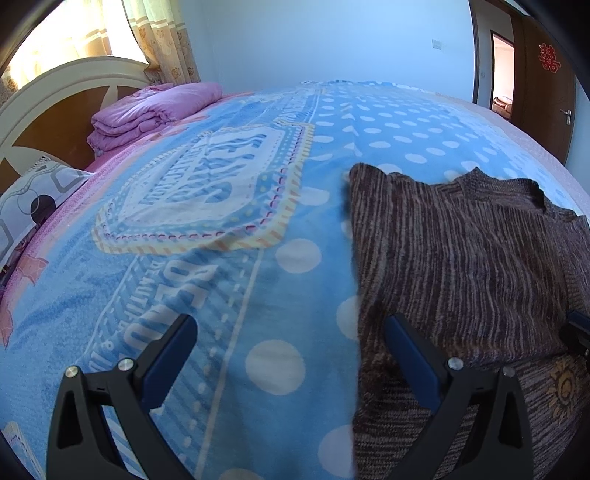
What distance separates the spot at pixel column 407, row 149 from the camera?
Looks like 25.8 cm.
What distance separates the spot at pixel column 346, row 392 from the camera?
Looks like 8.8 cm.
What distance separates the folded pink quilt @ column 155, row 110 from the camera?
Looks like 56.5 cm.
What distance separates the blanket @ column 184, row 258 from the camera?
Looks like 15.7 cm.
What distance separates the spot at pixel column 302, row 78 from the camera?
Looks like 154.6 cm.
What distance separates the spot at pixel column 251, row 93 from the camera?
Looks like 84.4 cm.
